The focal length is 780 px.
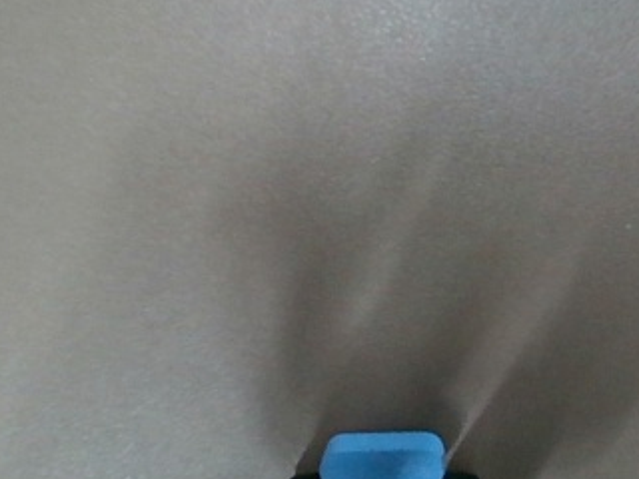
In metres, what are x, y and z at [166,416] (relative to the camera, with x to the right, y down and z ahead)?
(-0.030, 0.035, 0.160)

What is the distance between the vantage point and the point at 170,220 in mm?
152

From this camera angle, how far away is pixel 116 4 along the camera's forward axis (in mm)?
145

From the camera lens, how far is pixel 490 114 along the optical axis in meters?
0.140

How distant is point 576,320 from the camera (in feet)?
0.475

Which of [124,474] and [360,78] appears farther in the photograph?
[124,474]

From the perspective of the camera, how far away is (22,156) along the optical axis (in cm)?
15.3

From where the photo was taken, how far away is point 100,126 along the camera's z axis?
0.150 m

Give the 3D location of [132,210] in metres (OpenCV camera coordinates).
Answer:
(-0.035, -0.006, 0.152)

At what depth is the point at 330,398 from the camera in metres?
0.155

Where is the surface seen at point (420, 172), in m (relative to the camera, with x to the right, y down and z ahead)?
(0.019, -0.013, 0.144)

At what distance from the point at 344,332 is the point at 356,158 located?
0.034 m

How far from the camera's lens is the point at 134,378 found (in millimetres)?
159

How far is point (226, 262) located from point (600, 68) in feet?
0.258

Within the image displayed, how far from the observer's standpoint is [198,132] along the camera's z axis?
148 millimetres

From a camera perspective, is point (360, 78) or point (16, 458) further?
point (16, 458)

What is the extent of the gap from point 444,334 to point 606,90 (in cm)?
5.5

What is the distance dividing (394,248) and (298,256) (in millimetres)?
18

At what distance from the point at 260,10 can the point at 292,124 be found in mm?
21

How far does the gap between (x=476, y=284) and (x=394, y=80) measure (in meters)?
0.041
